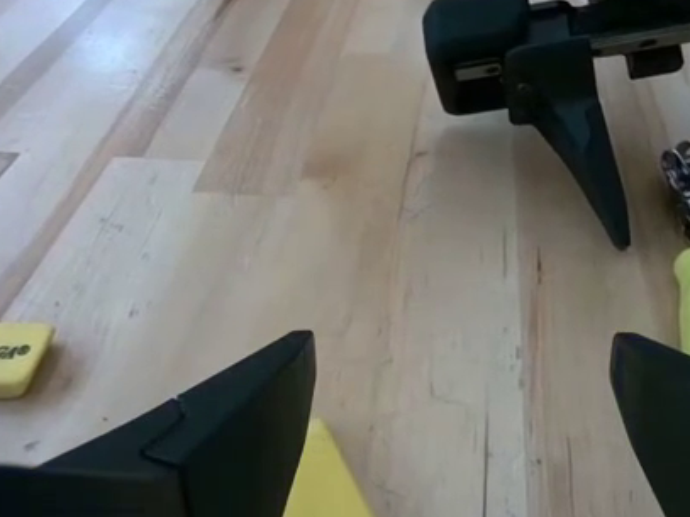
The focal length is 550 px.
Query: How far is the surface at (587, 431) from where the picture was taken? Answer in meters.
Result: About 0.148 m.
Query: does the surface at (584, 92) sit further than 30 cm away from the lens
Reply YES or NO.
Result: NO.
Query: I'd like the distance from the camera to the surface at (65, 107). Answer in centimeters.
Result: About 28.7 cm.
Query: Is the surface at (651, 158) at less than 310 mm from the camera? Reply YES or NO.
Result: YES.
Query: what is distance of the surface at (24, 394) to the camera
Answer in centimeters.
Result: About 18.0 cm.
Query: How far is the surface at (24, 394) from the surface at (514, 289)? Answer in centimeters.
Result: About 15.8 cm.
